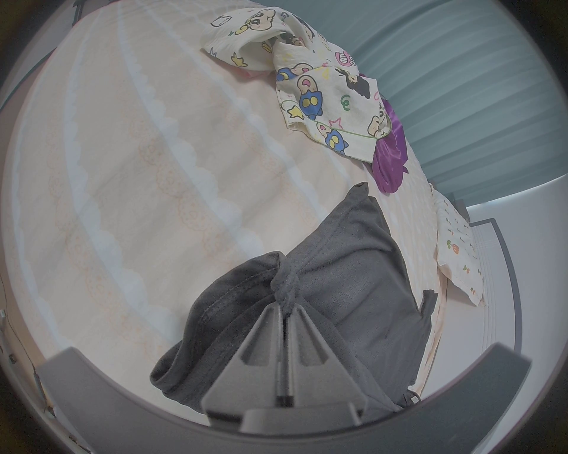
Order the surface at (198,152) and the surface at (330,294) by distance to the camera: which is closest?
the surface at (198,152)

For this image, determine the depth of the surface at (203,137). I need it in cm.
about 10.4 centimetres

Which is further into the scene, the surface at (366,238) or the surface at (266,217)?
the surface at (366,238)

